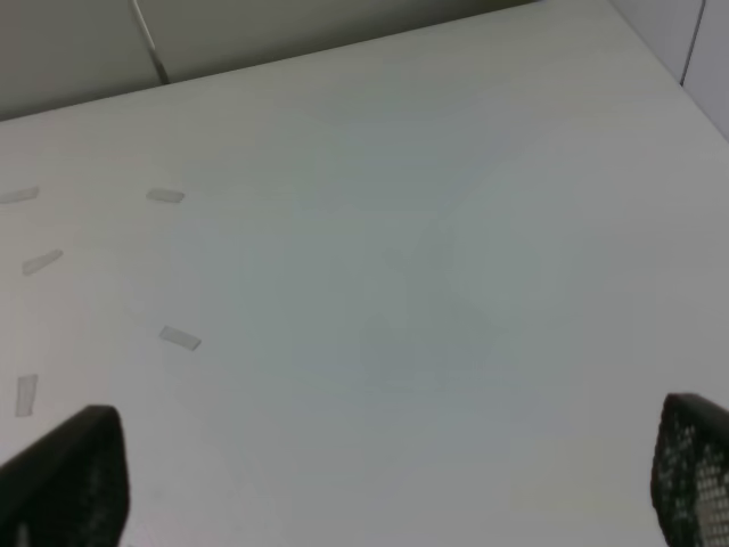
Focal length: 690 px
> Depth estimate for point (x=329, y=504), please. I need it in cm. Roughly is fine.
Maybe 38 cm.
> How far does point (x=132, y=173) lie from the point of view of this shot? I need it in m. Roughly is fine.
It's 0.58 m away.
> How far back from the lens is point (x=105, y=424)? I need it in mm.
It's 103 mm away.
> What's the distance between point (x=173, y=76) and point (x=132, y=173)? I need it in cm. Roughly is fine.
Approximately 16 cm.
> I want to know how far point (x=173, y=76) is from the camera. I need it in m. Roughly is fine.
Around 0.69 m.
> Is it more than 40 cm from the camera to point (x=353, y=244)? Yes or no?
yes
